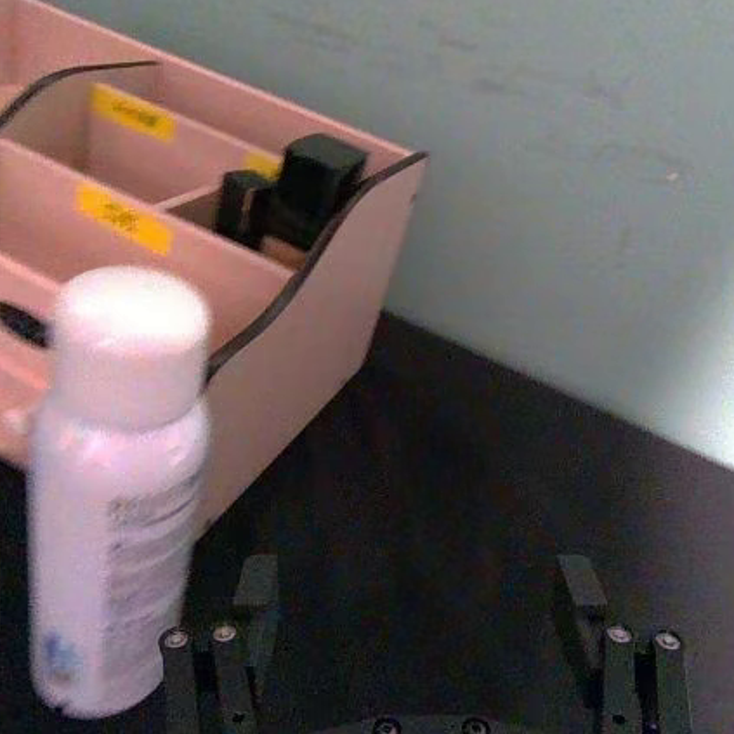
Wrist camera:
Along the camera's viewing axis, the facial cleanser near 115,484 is 16.4 cm out.
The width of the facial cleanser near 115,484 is 4.5 cm.
